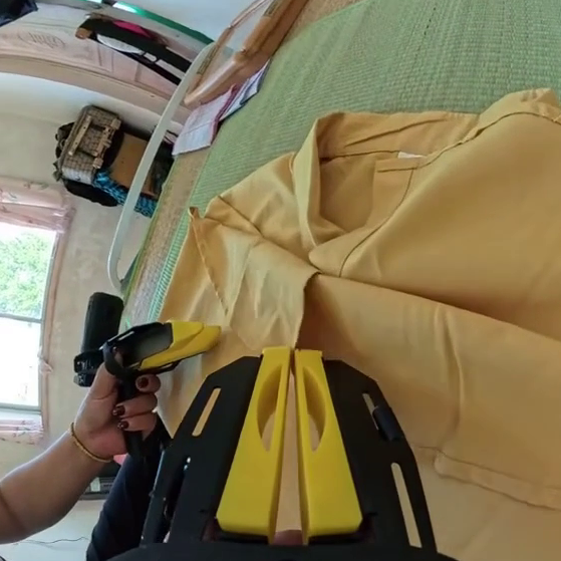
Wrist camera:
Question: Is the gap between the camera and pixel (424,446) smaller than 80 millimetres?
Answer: no

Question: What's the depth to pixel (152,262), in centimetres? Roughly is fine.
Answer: approx. 75 centimetres

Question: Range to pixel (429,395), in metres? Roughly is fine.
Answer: approx. 0.13 metres

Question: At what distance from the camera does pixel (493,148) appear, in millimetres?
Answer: approx. 128 millimetres

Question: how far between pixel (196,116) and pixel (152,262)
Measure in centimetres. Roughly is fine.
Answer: approx. 46 centimetres

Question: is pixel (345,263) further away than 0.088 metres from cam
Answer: yes

